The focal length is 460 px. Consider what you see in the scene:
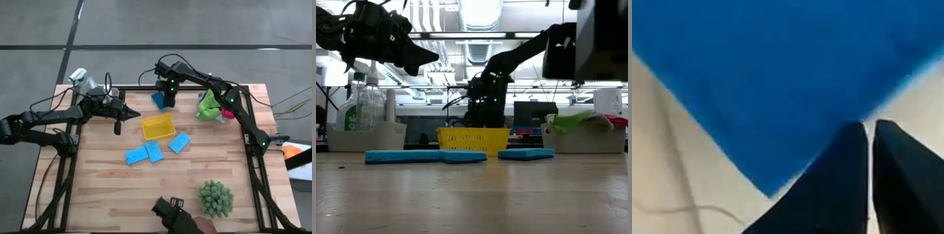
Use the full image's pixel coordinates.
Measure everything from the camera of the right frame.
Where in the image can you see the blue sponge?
[807, 149]

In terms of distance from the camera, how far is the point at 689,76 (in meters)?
0.13

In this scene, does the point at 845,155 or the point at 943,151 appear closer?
the point at 845,155

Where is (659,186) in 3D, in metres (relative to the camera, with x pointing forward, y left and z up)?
(0.148, 0.039, -0.021)

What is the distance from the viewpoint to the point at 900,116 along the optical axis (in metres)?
0.13

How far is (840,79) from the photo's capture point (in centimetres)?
12.3

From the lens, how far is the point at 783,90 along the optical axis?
0.13 m

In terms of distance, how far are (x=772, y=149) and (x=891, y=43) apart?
4.4cm

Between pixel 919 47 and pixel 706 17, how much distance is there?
2.26 inches

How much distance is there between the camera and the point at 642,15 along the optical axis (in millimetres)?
127

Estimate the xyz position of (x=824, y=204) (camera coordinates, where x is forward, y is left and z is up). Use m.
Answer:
(0.068, -0.005, -0.013)

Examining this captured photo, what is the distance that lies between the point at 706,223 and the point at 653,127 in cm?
3.4

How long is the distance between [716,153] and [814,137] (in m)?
0.03

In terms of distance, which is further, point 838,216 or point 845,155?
point 845,155

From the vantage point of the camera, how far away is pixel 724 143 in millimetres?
132

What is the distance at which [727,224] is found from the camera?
0.486ft

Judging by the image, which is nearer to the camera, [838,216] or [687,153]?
[838,216]

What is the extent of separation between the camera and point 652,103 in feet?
0.46
